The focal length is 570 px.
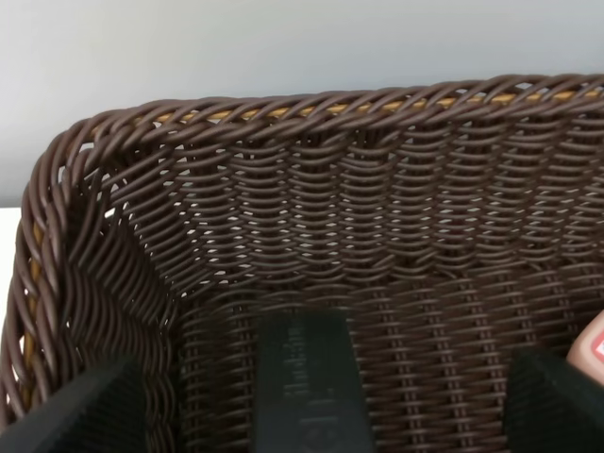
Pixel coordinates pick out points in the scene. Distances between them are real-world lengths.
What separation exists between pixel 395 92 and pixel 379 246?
7.7 cm

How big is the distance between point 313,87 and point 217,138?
7.8cm

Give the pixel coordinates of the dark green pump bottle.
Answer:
(304, 382)

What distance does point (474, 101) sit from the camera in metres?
0.210

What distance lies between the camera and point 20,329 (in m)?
0.165

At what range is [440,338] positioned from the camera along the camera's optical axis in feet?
0.848

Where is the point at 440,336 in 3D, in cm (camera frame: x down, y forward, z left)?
(4.8, 25.9, -6.0)

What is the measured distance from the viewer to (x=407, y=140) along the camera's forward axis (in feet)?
0.707

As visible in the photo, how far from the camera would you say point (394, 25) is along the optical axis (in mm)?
236

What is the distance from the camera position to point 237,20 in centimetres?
22.9

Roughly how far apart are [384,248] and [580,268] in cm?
9.7

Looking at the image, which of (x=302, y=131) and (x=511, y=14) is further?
(x=511, y=14)

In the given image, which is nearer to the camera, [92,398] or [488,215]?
[92,398]

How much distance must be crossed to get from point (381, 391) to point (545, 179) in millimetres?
113

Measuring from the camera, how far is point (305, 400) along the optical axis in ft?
0.544

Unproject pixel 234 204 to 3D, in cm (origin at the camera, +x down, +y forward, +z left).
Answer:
(-1.0, 23.1, 2.9)

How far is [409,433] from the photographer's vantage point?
0.241 m

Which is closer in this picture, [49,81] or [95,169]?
[95,169]
